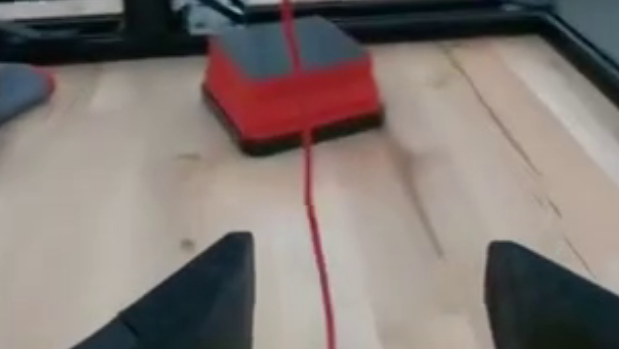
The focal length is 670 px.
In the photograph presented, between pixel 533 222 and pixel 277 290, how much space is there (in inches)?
6.17

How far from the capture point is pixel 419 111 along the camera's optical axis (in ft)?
1.653

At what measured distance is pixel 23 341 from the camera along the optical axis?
0.320 m

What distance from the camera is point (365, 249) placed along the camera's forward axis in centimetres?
37.2

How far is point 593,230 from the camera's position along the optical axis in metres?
0.381

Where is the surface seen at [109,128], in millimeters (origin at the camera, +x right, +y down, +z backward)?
(-148, -34, -492)

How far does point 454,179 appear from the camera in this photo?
42.9cm

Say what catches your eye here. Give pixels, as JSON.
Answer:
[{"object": "thin red cord", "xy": [308, 191]}]

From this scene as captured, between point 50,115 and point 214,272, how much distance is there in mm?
463

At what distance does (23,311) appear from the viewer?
1.109ft

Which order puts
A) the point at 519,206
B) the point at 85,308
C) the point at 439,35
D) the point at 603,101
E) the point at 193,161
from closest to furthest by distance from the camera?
the point at 85,308, the point at 519,206, the point at 193,161, the point at 603,101, the point at 439,35

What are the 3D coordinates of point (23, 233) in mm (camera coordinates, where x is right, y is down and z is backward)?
(-168, 34, -391)

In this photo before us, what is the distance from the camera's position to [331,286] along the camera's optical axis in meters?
0.347

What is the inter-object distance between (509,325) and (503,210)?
31.6cm

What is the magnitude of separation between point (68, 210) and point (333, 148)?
0.583 ft

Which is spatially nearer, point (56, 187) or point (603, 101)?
point (56, 187)

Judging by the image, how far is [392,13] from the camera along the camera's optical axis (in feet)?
2.081

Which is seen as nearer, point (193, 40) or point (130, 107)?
point (130, 107)
